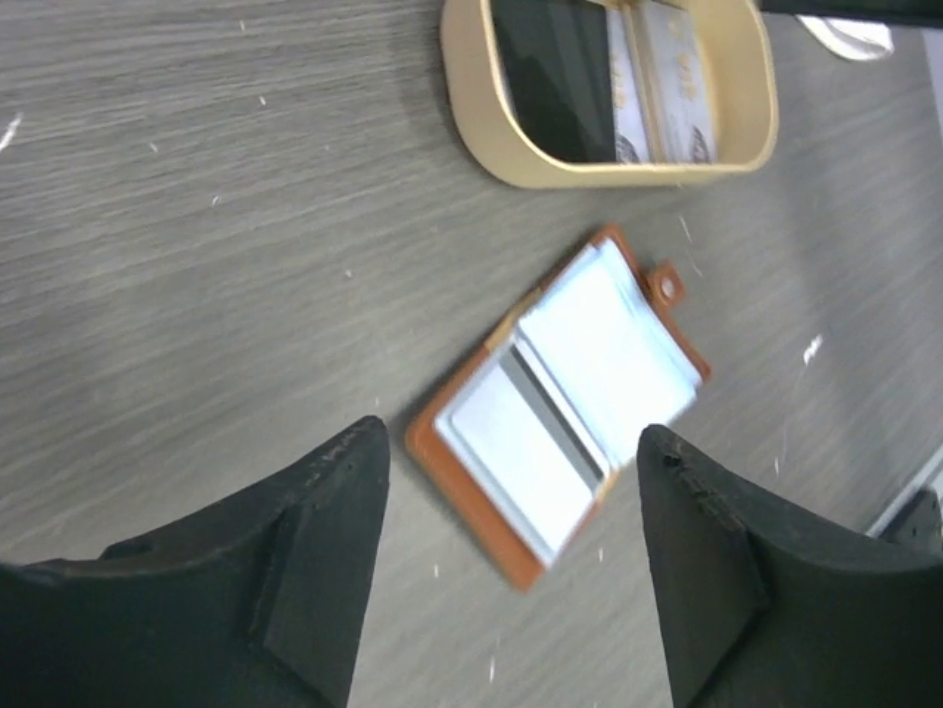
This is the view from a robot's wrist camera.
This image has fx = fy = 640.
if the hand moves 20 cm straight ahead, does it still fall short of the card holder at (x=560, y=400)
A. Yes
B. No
B
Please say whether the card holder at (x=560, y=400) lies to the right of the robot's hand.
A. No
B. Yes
B
